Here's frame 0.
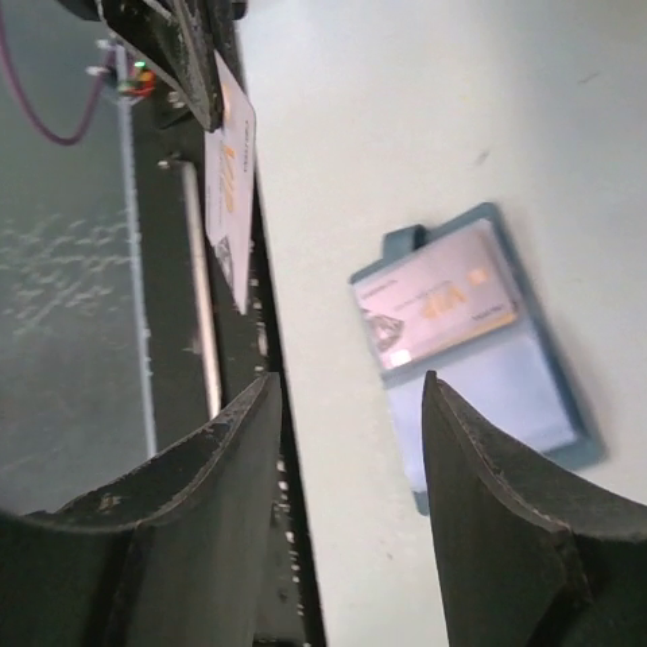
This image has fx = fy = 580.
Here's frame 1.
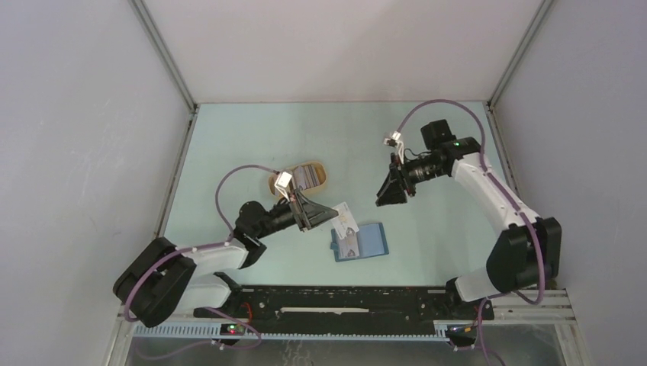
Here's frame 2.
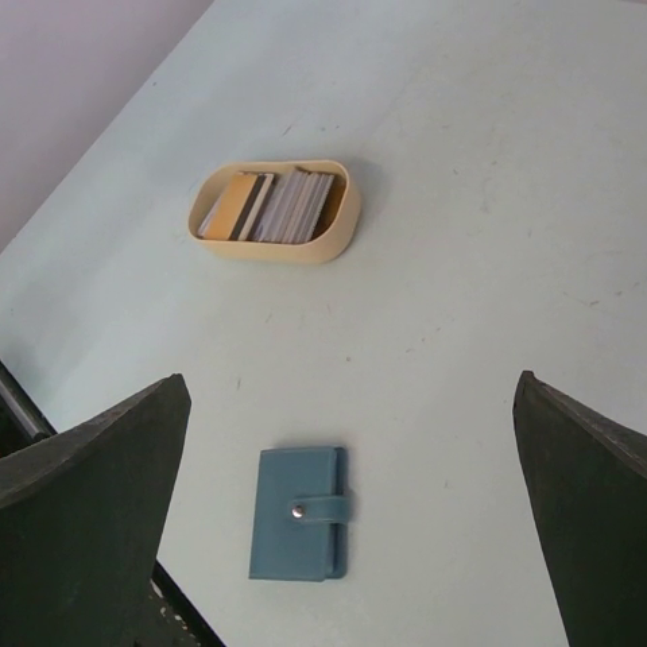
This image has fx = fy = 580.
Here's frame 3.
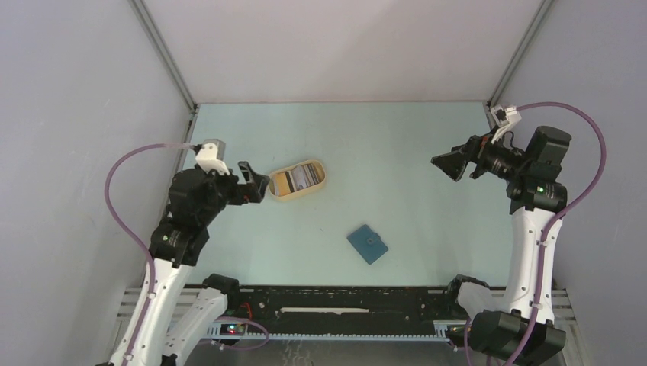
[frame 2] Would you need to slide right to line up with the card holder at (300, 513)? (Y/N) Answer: N
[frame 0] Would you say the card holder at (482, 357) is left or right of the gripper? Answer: right
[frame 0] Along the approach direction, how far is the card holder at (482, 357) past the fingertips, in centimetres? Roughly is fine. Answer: around 11 centimetres
